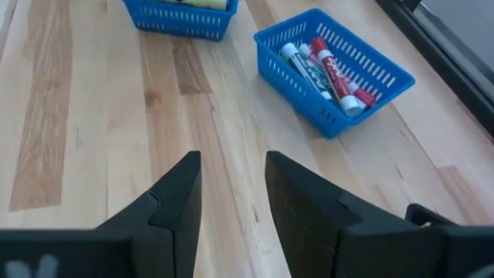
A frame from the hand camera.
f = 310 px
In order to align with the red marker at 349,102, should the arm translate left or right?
Right.
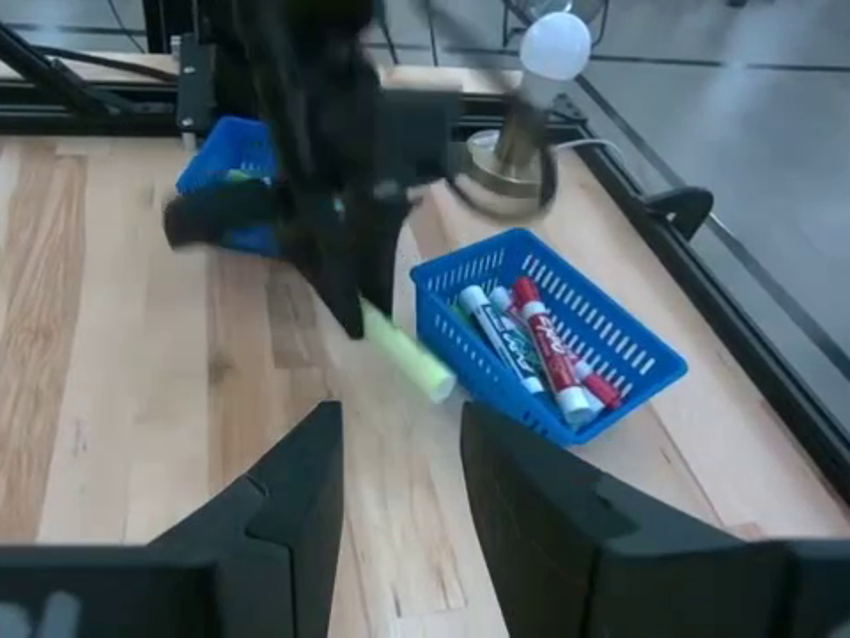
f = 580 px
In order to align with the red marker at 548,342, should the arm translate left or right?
Right.
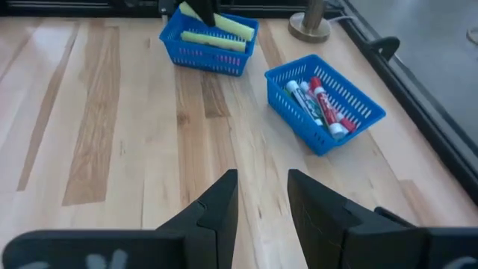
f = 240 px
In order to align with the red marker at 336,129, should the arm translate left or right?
Right.
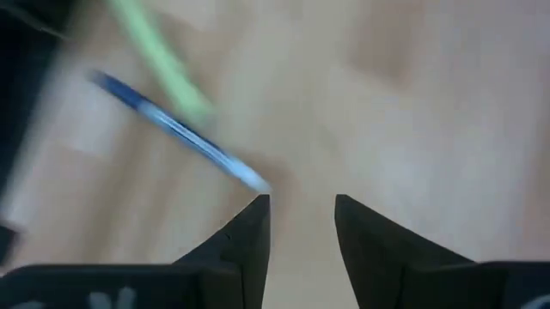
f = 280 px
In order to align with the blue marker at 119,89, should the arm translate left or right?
Left.
